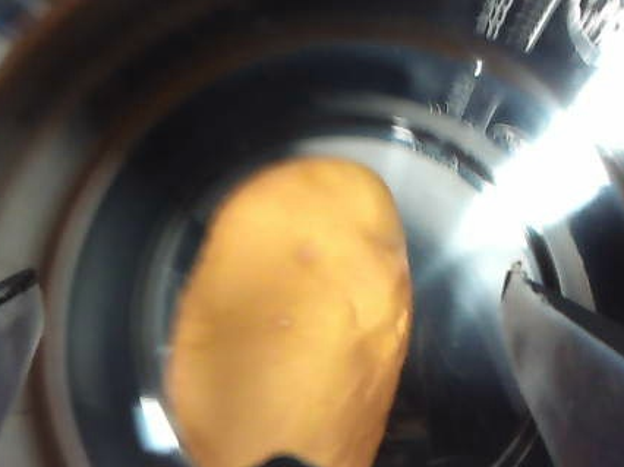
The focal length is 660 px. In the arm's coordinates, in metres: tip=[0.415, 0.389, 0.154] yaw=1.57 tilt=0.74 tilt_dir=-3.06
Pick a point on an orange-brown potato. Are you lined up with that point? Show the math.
Orange-brown potato: at (292, 311)
Spot straight below the gripper: (277, 301)
Error right in the picture ≈ 0.004 m
Error up in the picture ≈ -0.002 m
Picture right, in the arm's axes = (cos(yaw), sin(yaw)) = (cos(1.57), sin(1.57)) = (0.001, 1.000)
Picture up, in the arm's axes = (-sin(yaw), cos(yaw)) = (-1.000, 0.001)
Move = error right · picture right + error up · picture up = 0.004 · (0.001, 1.000) + (-0.002) · (-1.000, 0.001) = (0.002, 0.004) m
Goal = tip + move = (0.415, 0.389) + (0.002, 0.004) = (0.417, 0.393) m
Length of the move = √(0.002² + 0.004²) = 0.004 m
Lined up (within 0.02 m)? 0.004 < 0.02, so yes
